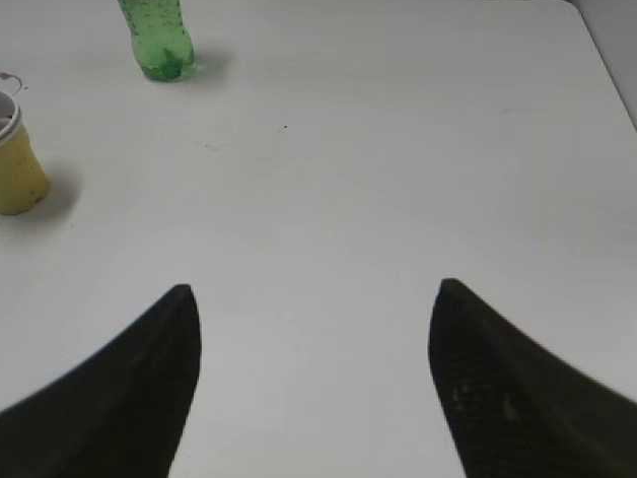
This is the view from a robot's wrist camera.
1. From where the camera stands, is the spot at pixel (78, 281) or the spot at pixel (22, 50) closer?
The spot at pixel (78, 281)
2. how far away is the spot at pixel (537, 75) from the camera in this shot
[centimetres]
51.6 centimeters
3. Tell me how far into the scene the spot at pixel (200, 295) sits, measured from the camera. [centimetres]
37.3 centimeters
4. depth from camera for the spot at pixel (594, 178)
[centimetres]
43.3 centimeters
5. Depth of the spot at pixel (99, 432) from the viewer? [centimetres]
6.8 centimeters
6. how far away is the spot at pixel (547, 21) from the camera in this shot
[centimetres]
57.2 centimeters
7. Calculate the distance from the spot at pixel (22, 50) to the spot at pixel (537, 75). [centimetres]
55.7 centimeters
